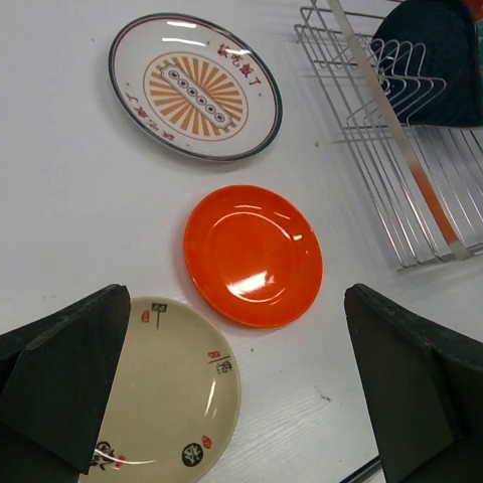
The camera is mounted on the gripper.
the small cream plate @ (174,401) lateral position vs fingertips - Left by 58 millimeters
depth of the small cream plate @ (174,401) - 323 millimeters
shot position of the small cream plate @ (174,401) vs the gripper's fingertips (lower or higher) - Lower
